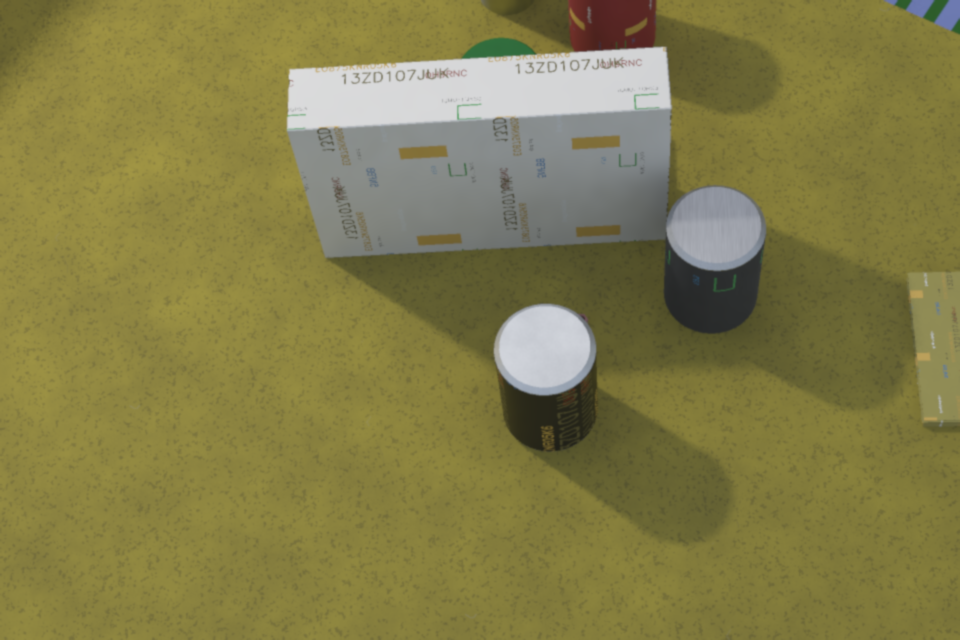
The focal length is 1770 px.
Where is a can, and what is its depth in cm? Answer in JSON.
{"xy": [713, 258], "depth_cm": 130.3}
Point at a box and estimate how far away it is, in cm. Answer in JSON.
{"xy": [484, 151], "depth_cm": 132.0}
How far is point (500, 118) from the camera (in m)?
1.28
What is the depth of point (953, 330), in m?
1.37
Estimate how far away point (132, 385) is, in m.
1.41
